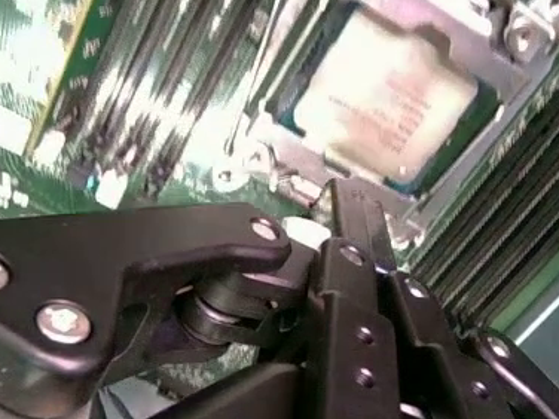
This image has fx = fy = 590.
Which is the far one, the point at (11,179) or the point at (171,294)?
point at (11,179)

what depth is the point at (385,122) at
Answer in inches.
6.9

quick check: the point at (121,27) or the point at (168,217) closer to cam?
point at (168,217)

